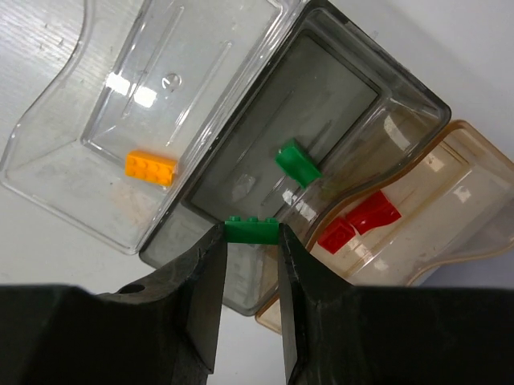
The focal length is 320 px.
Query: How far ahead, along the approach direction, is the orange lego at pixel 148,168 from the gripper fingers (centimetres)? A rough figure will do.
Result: Approx. 6 centimetres.
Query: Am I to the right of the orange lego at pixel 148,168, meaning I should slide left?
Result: yes
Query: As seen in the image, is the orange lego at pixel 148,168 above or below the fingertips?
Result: In the image, the orange lego at pixel 148,168 is above the fingertips.
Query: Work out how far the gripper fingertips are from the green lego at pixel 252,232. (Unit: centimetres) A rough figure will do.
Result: Looks like 1 centimetre.
